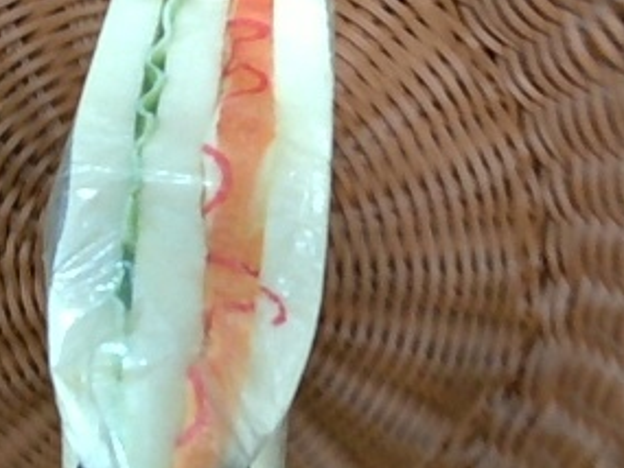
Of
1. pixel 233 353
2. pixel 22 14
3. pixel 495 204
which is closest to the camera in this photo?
pixel 233 353

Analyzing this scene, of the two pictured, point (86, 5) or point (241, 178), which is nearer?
point (241, 178)

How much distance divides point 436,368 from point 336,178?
65 millimetres

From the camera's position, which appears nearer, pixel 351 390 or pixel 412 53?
pixel 412 53

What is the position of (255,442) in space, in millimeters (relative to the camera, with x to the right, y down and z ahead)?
(-9, 33, 135)

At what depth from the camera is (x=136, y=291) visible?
0.454ft

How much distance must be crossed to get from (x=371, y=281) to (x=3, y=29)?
0.13 meters

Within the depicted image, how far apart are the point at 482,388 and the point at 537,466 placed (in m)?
0.03

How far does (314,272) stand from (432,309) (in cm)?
11.9

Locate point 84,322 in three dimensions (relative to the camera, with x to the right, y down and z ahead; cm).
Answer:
(-3.7, 1.4, 13.7)

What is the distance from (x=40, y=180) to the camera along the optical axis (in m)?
0.24

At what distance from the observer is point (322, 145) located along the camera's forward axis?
0.492 feet

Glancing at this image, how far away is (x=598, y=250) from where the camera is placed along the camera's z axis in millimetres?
239

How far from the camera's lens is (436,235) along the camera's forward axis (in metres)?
0.25

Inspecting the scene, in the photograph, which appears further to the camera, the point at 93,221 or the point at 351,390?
the point at 351,390

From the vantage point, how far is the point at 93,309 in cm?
13.7

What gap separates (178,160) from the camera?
14.6 cm

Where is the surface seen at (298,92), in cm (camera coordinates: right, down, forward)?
(-0.3, -2.6, 15.4)

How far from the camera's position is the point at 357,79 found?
0.24 metres

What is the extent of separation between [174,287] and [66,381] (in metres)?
0.02

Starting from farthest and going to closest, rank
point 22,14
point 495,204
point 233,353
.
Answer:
point 495,204 > point 22,14 > point 233,353

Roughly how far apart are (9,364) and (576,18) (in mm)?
189

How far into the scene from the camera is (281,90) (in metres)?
0.15
